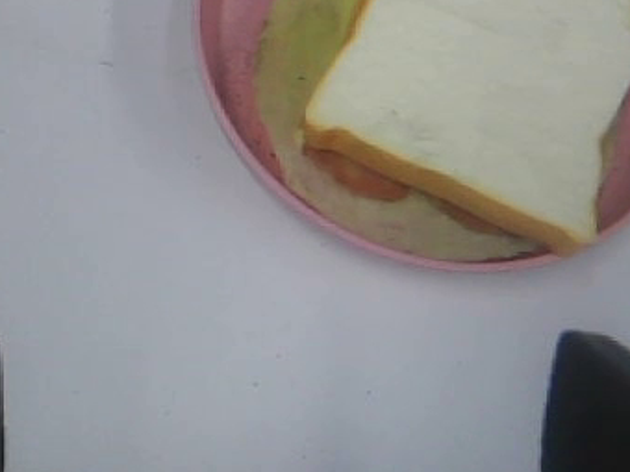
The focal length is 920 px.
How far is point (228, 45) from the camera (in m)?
0.388
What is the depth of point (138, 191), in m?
0.370
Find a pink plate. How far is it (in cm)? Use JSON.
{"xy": [239, 32], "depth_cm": 39.1}
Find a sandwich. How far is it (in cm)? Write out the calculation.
Position in the image: (482, 60)
Edge pixels: (269, 23), (618, 110)
Size in pixels = sqrt((618 - 269)^2 + (110 - 23)^2) = 360 px
Physical size ≈ 14.2 cm
Depth = focal length * physical size / size in pixels = 920 * 14.2 / 360 = 36.3 cm
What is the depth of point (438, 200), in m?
0.347
